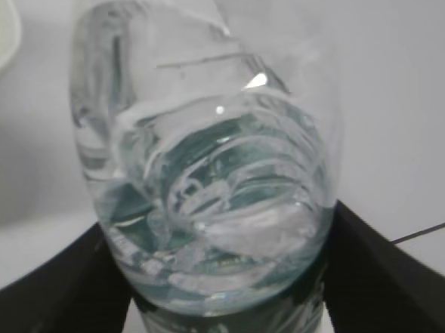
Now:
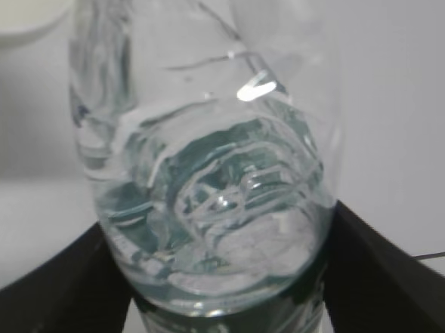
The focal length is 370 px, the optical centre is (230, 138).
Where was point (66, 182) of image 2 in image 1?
[87, 215]
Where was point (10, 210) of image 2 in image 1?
[39, 252]
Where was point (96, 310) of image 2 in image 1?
on the gripper
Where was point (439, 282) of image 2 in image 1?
on the gripper
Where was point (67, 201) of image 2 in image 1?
hidden
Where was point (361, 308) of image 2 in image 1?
on the gripper
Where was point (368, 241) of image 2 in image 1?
on the gripper
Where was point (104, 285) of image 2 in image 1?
on the gripper
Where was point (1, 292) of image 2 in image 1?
on the gripper
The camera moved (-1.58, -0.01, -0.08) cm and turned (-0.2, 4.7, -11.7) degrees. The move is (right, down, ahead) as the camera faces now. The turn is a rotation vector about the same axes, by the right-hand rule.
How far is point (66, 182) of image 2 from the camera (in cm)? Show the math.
Same point in image 1: (87, 215)
Lens distortion: small
Without the rotation = (87, 215) rotated by (0.2, -4.7, 11.7) degrees = (38, 182)
Shift in x = 38 - 66 = -28 px
Pixels from centre = 38 - 230 = -192 px
Depth = (focal length · move right - pixels from centre · move ahead) / shift = (370 · (-1.58) - (-192) · (-0.08)) / (-28) = (-584.6 - 15.36) / (-28) = -599.96 / (-28) = 21.4 cm
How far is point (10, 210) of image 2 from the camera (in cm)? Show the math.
Same point in image 1: (39, 252)
Lens distortion: small
Without the rotation = (39, 252) rotated by (0.2, -4.7, 11.7) degrees = (-21, 210)
Shift in x = -21 - 10 = -31 px
Pixels from centre = -21 - 230 = -251 px
Depth = (focal length · move right - pixels from centre · move ahead) / shift = (370 · (-1.58) - (-251) · (-0.08)) / (-31) = (-584.6 - 20.08) / (-31) = -604.68 / (-31) = 19.5 cm
